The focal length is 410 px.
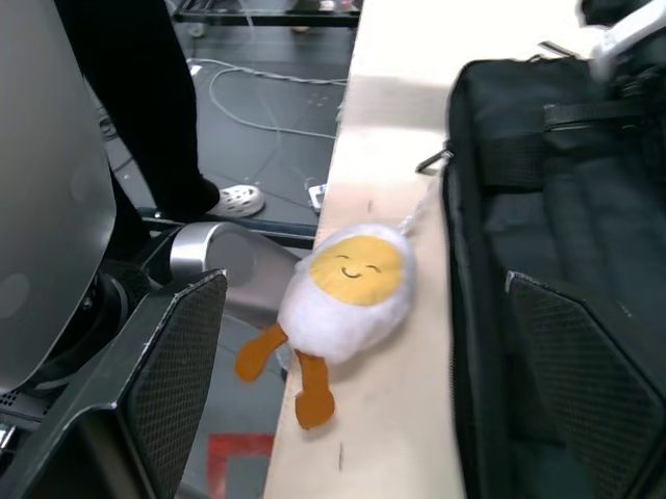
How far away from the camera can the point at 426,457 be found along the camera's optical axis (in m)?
0.18

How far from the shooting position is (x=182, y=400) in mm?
73

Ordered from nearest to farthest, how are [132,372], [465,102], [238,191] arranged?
[132,372] < [465,102] < [238,191]

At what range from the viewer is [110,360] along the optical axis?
64 mm

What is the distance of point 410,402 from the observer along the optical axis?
192 millimetres

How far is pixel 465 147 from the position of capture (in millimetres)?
239

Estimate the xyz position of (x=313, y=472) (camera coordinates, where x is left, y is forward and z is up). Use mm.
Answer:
(8, 176, -97)

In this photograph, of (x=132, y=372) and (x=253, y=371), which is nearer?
(x=132, y=372)

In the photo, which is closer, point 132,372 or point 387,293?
point 132,372

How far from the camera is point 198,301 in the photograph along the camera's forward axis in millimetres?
83

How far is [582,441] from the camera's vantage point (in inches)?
2.91

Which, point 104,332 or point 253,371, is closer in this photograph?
point 253,371

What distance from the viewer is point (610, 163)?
0.715 feet

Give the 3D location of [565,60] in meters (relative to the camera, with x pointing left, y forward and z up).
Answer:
(-0.165, 0.287, 0.133)

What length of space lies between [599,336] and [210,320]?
0.07m

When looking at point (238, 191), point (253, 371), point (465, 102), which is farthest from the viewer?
point (238, 191)

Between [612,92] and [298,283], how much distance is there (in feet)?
0.66

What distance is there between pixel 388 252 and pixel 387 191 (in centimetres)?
5.8

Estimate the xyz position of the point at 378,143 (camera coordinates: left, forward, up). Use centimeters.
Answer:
(-3.2, 29.1, 7.4)

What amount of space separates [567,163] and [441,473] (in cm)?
17.1

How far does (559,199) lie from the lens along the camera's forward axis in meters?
0.21

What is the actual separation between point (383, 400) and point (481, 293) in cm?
6.8

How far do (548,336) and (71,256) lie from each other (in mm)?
221
